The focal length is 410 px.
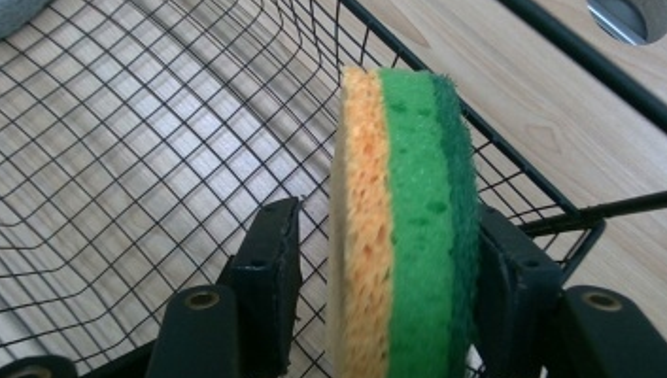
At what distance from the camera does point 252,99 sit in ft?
0.650

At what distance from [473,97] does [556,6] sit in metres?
0.076

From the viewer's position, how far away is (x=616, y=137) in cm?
20.6

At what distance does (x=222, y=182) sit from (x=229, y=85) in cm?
4.7

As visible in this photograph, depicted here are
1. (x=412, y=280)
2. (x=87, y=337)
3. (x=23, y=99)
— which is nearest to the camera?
(x=412, y=280)

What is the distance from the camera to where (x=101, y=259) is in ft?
0.578

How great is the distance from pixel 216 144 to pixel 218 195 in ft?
0.080

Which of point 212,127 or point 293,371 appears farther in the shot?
point 212,127

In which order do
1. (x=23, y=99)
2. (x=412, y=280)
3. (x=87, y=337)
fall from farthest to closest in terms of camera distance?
(x=23, y=99)
(x=87, y=337)
(x=412, y=280)

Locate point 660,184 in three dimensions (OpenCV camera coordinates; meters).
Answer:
(0.163, -0.002, 0.201)

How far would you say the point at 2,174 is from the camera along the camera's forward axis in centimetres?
18.2

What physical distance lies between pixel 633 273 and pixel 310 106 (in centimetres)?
17.2

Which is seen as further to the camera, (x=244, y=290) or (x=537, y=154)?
(x=537, y=154)

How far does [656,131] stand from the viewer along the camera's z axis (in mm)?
209

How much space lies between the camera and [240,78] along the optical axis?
20.0 cm

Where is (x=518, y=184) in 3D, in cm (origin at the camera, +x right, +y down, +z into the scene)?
(8.9, -0.2, 19.6)

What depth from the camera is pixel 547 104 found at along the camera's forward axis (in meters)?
0.209

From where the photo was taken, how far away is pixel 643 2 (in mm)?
241

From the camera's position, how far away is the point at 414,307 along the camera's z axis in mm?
67

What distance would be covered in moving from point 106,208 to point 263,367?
141 mm

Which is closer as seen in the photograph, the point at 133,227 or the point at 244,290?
the point at 244,290

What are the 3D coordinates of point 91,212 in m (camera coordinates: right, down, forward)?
(-0.106, 0.010, 0.181)

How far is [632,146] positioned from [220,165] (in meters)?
0.204
